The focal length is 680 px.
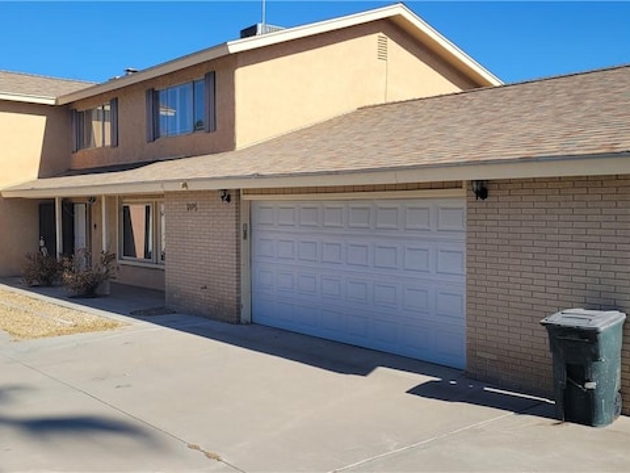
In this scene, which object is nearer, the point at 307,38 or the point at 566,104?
the point at 566,104

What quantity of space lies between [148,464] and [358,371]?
3697mm

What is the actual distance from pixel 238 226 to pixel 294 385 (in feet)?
15.5

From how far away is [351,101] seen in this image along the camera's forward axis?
16081 millimetres

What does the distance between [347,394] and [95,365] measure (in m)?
3.58

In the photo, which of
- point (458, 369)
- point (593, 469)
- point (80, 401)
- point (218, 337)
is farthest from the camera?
point (218, 337)

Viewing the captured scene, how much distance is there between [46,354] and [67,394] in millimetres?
2485

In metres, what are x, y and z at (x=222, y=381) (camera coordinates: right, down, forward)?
(-1.12, 1.75, 8.22)

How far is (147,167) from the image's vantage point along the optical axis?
52.4ft

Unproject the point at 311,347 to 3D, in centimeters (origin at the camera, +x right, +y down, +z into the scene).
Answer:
(-5, 166, 1023)

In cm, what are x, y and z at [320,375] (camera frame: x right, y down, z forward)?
(7, 173, 853)

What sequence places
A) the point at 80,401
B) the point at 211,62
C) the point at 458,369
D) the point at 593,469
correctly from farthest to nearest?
the point at 211,62 → the point at 458,369 → the point at 80,401 → the point at 593,469

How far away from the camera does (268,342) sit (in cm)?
1064

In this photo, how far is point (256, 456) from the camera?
5787 mm

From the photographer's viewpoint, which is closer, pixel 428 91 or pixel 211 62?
pixel 211 62

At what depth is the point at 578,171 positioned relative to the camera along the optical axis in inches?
263

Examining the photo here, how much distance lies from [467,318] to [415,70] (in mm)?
10750

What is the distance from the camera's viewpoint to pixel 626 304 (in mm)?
6750

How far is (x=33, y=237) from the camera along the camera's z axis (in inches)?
833

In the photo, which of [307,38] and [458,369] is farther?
[307,38]

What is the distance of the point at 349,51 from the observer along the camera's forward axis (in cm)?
1600

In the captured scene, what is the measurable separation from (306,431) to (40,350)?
17.7 feet

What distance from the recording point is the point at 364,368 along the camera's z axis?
8862 millimetres
